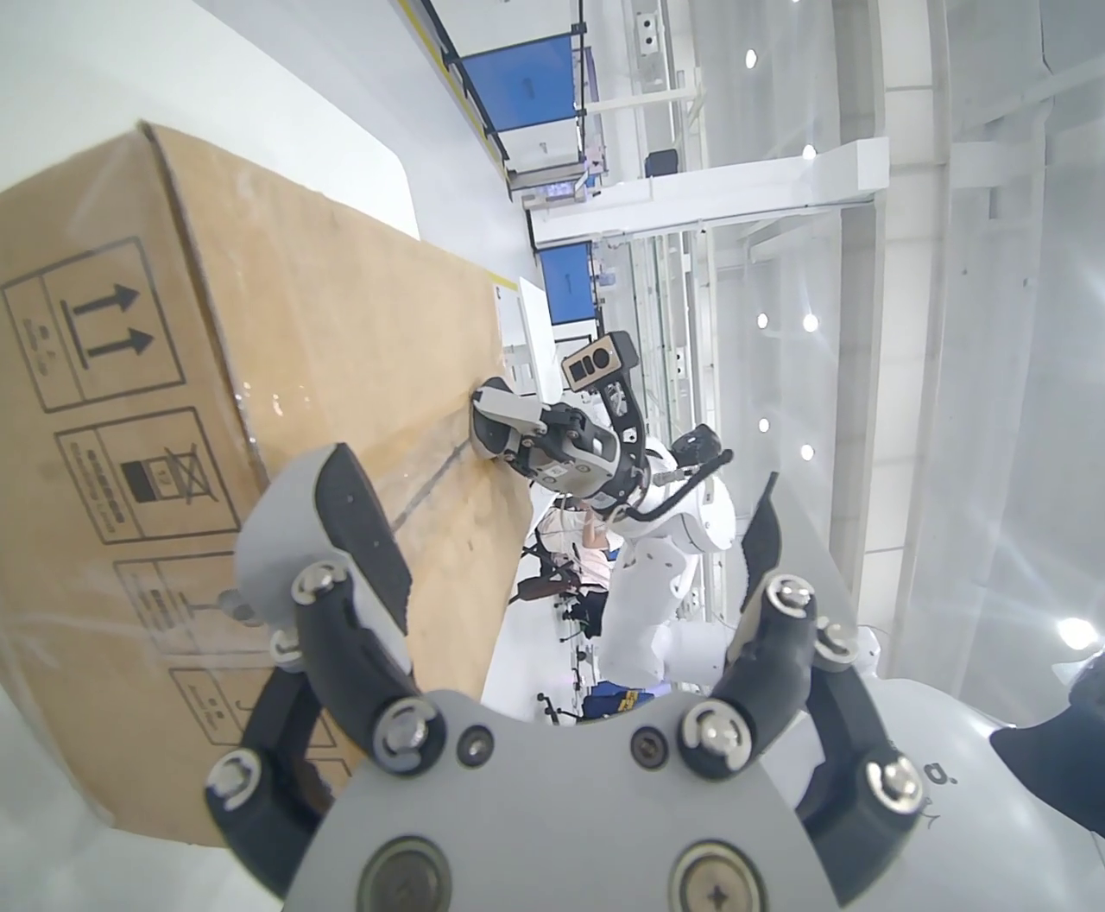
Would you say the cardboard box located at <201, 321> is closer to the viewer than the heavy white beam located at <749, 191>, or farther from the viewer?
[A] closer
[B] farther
A
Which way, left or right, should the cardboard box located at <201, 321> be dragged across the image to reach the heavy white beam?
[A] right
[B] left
A
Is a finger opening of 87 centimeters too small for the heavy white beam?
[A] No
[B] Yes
A
